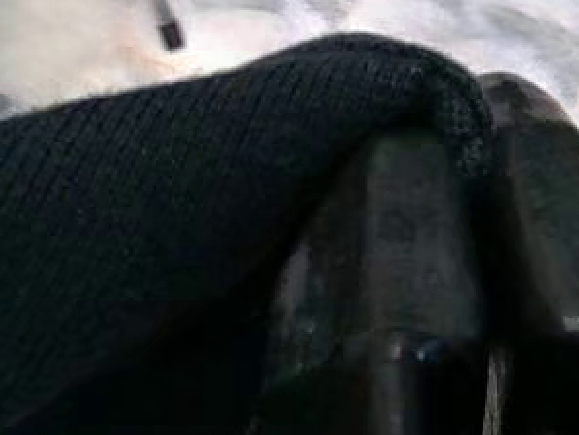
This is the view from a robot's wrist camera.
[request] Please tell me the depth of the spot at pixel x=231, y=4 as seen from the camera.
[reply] 93.3 centimeters
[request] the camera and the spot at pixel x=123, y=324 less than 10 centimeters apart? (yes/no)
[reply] Yes
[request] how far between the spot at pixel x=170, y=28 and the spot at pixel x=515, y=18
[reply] 39.4 centimeters
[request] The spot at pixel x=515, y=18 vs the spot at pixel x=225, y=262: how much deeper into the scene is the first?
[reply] 77.0 centimeters
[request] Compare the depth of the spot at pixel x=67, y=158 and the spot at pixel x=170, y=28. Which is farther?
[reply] The spot at pixel x=170, y=28
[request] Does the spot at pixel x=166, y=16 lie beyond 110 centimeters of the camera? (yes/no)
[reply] No
